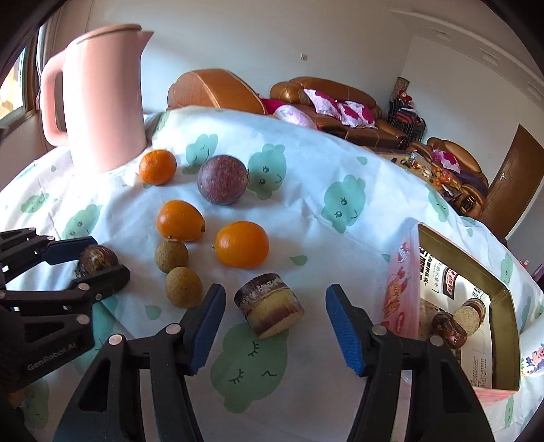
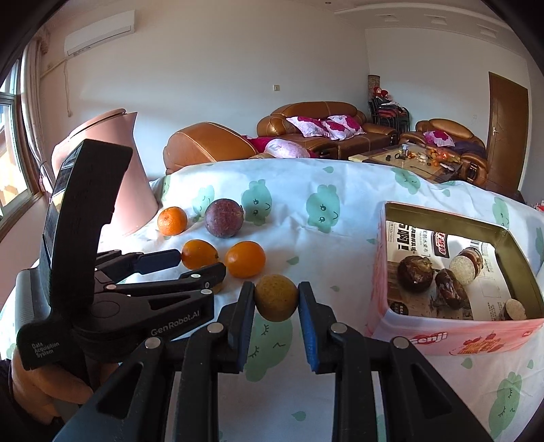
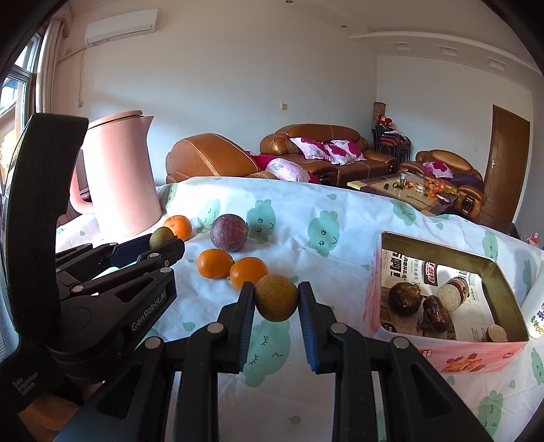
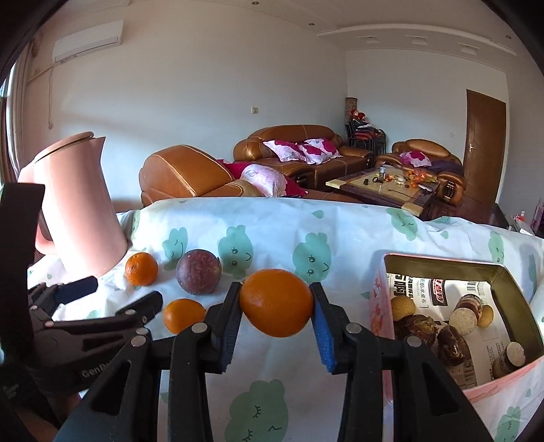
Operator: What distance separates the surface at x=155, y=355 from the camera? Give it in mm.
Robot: About 60 millimeters from the camera.
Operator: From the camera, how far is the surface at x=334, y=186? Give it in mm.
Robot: The depth is 1546 millimeters.
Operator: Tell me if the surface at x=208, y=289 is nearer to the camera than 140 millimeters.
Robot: no
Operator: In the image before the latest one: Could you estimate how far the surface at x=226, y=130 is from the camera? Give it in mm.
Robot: Its depth is about 2197 millimeters.
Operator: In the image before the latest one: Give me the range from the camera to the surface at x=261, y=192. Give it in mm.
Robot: It's about 310 millimeters away.
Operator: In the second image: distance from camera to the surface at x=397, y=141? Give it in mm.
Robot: 2849 millimeters, roughly.
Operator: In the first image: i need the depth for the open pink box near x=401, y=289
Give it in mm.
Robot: 134 millimeters.
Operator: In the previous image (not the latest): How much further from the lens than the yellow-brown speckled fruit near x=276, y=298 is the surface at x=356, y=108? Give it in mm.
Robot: 3113 millimeters more distance.
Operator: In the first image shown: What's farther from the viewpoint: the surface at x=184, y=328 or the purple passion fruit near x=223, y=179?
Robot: The farther one is the purple passion fruit near x=223, y=179.
